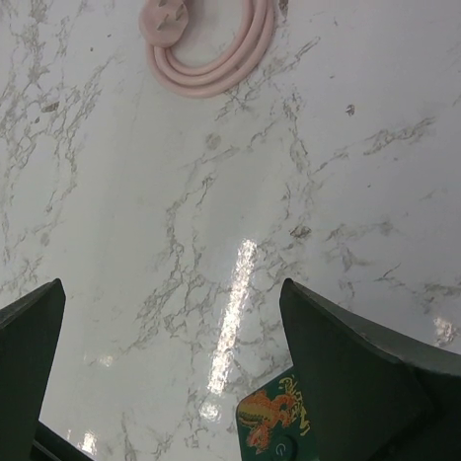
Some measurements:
> Which direction, left or right, aligns the end effector with the dark green cube at column 281, row 434? Answer in a sentence.
The side of the gripper that the dark green cube at column 281, row 434 is on is the right.
